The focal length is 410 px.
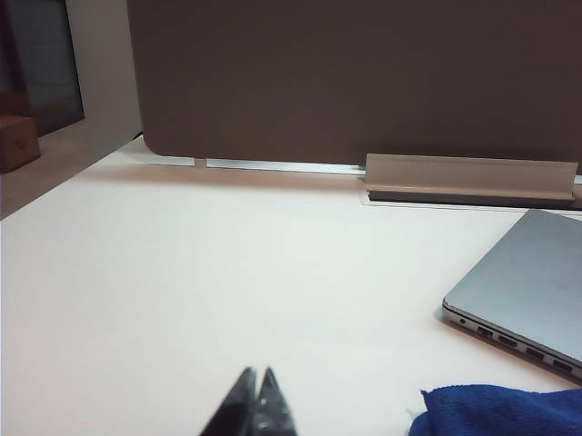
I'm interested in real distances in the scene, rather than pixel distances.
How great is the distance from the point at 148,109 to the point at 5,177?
2.50 meters

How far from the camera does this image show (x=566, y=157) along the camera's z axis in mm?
753

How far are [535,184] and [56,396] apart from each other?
769mm

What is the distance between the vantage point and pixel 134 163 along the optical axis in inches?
33.16

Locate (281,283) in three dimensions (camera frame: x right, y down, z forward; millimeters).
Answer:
(-19, 71, 450)

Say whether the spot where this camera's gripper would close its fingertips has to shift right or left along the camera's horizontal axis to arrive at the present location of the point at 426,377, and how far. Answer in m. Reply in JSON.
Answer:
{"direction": "right", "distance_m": 0.112}

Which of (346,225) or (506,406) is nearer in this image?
(506,406)

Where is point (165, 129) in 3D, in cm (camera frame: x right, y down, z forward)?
(-25.1, -17.0, 78.2)

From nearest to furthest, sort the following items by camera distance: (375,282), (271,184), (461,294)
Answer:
(461,294), (375,282), (271,184)

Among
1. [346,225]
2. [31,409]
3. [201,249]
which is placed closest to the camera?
[31,409]

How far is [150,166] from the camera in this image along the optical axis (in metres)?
0.83

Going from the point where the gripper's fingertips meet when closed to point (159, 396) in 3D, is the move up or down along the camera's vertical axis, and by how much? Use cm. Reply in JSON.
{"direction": "down", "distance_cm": 9.4}

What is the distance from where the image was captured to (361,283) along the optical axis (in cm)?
45.4

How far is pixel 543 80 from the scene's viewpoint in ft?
2.27

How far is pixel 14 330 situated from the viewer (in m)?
0.37

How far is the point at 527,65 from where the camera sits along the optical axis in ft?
2.24

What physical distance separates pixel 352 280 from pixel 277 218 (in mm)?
188

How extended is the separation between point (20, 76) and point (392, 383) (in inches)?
150.02

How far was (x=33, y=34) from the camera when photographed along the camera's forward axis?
3203 mm

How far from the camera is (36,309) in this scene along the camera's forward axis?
0.40 m

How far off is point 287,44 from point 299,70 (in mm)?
46

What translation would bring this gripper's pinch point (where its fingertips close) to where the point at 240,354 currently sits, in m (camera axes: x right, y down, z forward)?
(-0.040, 0.077, 0.255)

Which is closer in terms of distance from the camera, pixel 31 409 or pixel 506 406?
pixel 506 406

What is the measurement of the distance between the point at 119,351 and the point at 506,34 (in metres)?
0.71

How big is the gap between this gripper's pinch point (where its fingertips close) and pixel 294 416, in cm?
22.6

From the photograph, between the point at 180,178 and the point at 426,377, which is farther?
the point at 180,178

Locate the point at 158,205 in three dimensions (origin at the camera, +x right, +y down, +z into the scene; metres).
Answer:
(-0.218, -0.021, 0.643)
